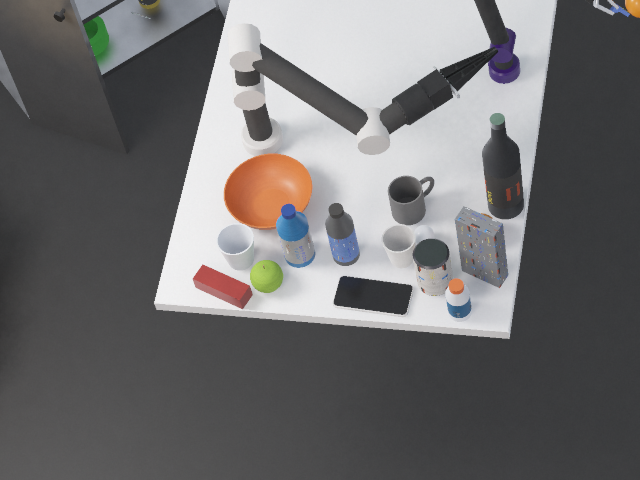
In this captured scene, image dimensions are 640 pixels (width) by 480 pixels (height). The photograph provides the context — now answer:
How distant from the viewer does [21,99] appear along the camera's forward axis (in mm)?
5155

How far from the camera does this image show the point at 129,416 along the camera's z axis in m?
4.697

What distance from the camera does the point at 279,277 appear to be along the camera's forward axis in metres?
4.076

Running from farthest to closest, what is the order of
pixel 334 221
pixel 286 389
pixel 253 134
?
pixel 286 389 → pixel 253 134 → pixel 334 221

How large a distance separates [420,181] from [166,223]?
1.048 metres

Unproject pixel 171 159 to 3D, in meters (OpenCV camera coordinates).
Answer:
(-0.381, -0.206, 5.095)

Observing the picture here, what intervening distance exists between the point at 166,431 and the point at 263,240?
69.7 cm

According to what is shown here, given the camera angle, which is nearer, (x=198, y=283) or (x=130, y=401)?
(x=198, y=283)

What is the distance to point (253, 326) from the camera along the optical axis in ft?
15.706

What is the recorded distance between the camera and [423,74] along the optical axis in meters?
4.368

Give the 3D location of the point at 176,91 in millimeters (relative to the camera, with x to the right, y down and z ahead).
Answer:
(-377, -390, 5215)

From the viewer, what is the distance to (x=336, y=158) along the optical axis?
4.276 metres

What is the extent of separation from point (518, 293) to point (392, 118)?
0.834m

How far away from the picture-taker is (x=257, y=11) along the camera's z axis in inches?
178.41

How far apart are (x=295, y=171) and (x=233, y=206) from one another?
0.502ft

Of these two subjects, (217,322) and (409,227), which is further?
(217,322)

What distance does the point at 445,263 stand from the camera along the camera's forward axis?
3.970m
